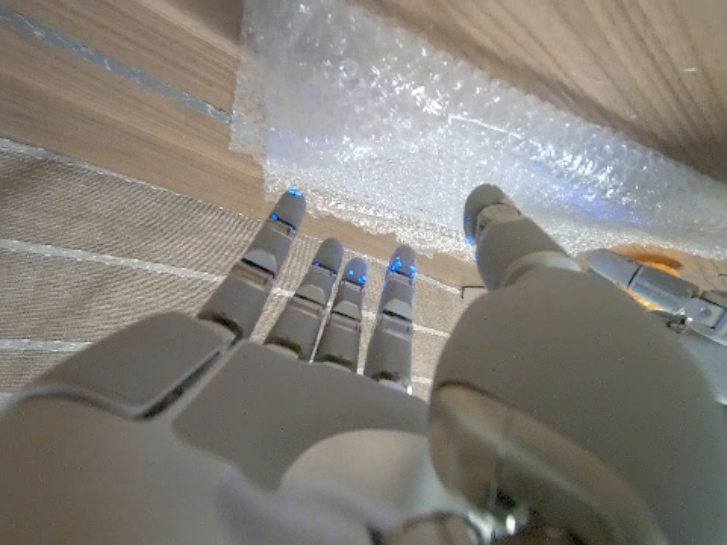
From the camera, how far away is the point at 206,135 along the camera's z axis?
30.7 cm

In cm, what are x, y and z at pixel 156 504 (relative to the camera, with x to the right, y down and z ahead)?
(-2.9, 3.0, 4.6)

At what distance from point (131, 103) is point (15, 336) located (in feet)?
1.053

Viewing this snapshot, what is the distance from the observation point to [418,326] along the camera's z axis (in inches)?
30.46

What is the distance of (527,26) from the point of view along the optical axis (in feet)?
0.521

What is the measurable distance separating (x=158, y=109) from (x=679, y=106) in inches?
14.06

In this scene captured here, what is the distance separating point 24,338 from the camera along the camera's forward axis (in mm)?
401

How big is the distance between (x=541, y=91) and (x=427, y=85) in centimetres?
6.7

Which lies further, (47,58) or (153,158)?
(153,158)

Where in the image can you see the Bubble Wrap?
(480, 137)

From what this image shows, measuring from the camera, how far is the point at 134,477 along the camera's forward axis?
0.157ft

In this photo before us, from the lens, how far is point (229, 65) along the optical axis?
215mm

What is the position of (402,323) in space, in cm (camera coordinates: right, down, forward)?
(1.4, 1.7, 12.0)

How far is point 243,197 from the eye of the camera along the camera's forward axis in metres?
0.458

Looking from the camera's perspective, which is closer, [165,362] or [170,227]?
[165,362]

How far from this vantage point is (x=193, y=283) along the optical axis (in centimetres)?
50.8

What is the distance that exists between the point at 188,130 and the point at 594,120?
0.314m

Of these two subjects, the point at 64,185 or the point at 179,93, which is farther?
the point at 64,185
